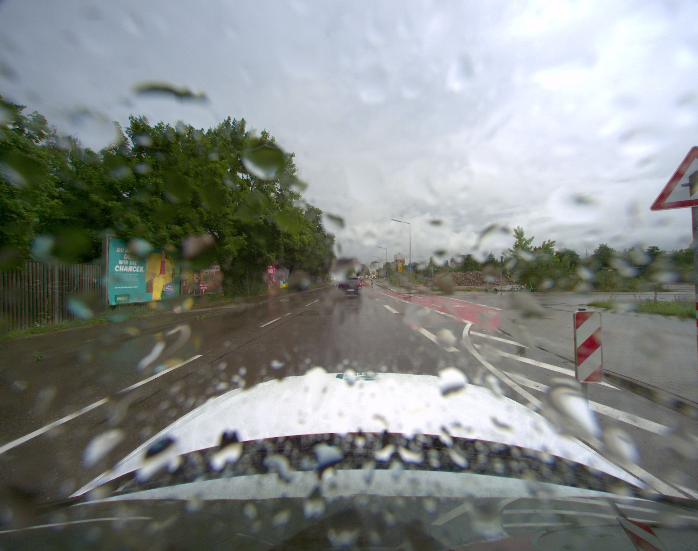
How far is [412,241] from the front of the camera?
129ft

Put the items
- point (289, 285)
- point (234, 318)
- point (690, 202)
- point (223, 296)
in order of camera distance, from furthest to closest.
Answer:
point (289, 285), point (234, 318), point (223, 296), point (690, 202)

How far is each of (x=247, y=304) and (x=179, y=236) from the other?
5.02 m

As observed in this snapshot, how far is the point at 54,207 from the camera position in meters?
7.98

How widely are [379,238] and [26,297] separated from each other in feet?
118

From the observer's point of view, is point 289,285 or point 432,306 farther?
point 289,285

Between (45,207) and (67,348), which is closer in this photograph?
(67,348)

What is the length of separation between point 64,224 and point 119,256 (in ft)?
9.13

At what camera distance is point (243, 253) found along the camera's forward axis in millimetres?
20250

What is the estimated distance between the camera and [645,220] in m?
3.63

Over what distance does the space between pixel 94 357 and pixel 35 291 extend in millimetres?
2834

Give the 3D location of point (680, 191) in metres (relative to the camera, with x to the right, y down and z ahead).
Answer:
(4.10, -1.03, 3.28)

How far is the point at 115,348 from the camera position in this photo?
9.71 meters

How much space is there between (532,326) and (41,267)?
1230 cm

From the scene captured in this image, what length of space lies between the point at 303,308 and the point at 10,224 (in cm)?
926

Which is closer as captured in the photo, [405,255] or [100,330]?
[100,330]

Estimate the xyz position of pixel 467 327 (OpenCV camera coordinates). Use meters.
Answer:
(3.27, 1.52, 7.55)

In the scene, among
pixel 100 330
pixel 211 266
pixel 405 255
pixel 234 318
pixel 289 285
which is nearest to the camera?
pixel 100 330

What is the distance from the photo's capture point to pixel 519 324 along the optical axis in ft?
10.4

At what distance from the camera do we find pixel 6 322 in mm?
6985

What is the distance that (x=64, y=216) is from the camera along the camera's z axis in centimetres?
839

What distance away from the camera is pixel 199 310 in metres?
12.1

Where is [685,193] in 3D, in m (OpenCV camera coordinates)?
(4.14, -0.99, 3.26)
